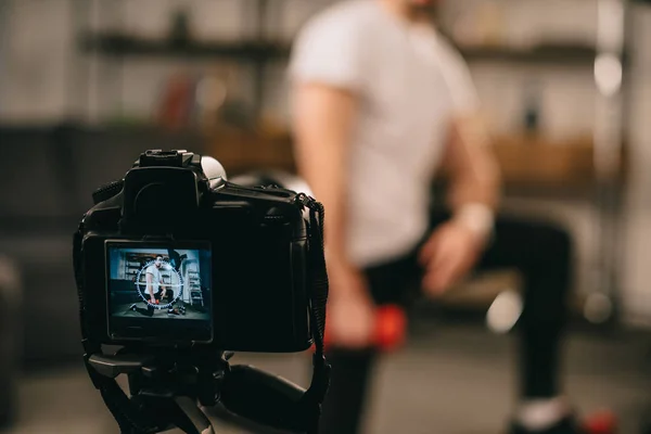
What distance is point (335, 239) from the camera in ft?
4.45

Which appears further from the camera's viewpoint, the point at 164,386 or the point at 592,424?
the point at 592,424

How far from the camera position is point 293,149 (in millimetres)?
3715

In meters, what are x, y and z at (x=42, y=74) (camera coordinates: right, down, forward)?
(-1.49, -0.75, 4.20)

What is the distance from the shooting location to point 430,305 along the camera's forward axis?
3875 mm

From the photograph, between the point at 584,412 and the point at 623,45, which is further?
the point at 623,45

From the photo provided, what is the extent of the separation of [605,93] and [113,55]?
99.7 inches

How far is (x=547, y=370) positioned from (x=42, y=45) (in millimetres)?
3339

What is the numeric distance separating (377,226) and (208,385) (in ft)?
3.45

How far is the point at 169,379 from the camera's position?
17.6 inches

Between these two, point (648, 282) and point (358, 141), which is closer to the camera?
point (358, 141)

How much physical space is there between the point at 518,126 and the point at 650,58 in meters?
0.72

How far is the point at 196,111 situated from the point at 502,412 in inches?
89.8

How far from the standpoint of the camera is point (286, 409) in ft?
1.48

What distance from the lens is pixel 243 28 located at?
13.8 feet

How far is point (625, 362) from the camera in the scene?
312 cm

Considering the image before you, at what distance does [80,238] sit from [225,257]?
3.2 inches

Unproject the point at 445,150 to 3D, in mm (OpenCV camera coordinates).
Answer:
(269, -150, 1785)

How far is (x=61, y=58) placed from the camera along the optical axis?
13.7 feet

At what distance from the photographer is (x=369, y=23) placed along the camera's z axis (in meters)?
1.42

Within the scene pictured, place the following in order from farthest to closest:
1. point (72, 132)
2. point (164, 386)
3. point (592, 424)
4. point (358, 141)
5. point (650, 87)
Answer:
point (650, 87) > point (72, 132) > point (592, 424) > point (358, 141) > point (164, 386)

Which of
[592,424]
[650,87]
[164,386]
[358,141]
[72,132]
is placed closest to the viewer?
[164,386]

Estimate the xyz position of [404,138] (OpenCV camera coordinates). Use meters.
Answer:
(0.15, -0.15, 1.50)
